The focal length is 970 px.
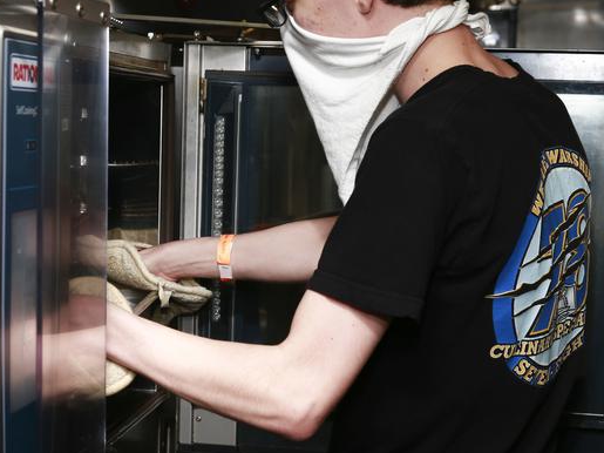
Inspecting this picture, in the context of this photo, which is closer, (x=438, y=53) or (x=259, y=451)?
(x=438, y=53)

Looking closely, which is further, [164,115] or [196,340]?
[164,115]

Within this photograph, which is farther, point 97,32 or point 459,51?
point 459,51

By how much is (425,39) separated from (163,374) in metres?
0.58

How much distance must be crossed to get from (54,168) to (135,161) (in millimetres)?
819

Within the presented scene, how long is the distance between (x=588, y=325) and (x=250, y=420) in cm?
80

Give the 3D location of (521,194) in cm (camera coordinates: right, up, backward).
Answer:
(28, 4, -125)

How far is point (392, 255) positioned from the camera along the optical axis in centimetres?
116

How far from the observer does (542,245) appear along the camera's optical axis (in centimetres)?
130

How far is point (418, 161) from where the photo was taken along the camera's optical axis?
1.16 meters

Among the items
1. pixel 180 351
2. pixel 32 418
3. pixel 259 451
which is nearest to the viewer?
pixel 32 418

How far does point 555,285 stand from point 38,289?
711 millimetres

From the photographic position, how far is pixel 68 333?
1.10 m

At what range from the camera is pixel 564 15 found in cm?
408

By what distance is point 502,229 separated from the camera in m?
1.24

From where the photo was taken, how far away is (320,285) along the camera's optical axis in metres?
1.18

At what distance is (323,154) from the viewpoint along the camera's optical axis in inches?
73.7

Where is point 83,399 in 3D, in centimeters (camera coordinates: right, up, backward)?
(-26, -21, -115)

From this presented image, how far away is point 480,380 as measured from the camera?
1.30 meters

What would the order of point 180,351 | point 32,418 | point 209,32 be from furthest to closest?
point 209,32 → point 180,351 → point 32,418

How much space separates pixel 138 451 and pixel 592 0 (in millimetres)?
2981

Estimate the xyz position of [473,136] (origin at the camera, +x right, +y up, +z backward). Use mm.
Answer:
(212, 112, -1215)

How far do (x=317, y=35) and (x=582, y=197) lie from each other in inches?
17.4
